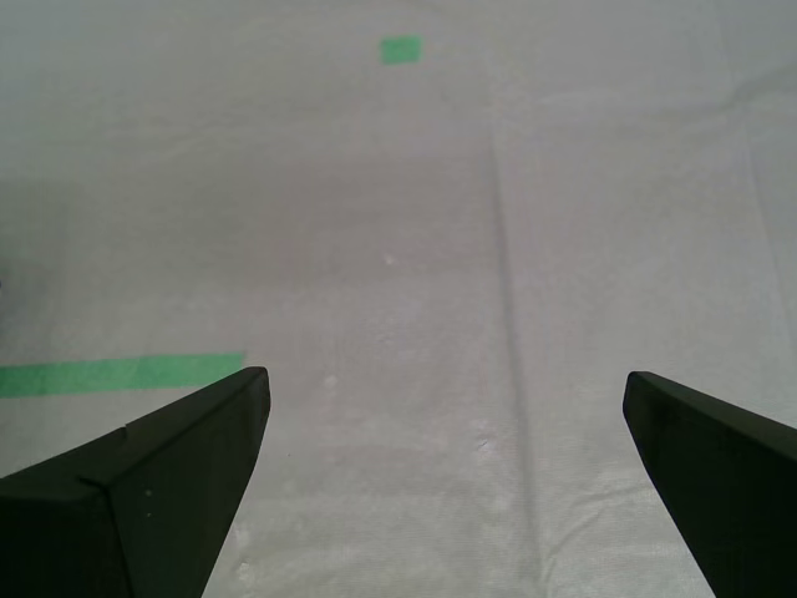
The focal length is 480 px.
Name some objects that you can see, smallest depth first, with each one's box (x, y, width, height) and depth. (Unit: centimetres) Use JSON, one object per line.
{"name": "green tape strip", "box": [0, 353, 244, 44], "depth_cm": 28.3}
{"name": "green tape strip", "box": [381, 36, 41, 29], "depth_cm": 33.2}

